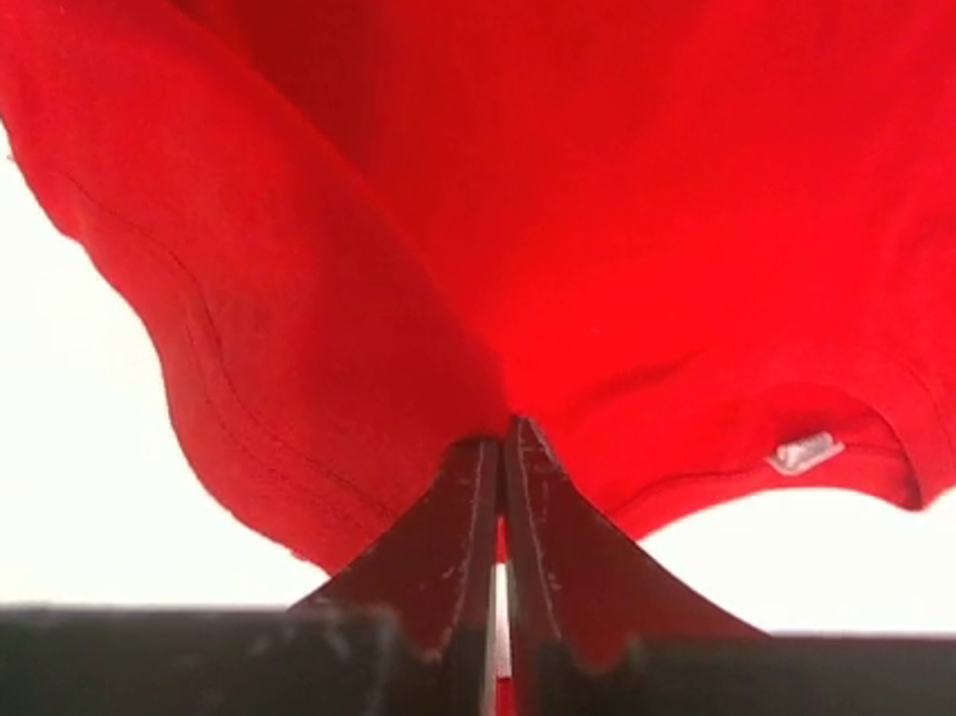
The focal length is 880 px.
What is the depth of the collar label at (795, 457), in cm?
40.2
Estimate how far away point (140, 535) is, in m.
0.310
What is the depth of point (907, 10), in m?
0.283
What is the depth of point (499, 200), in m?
0.283
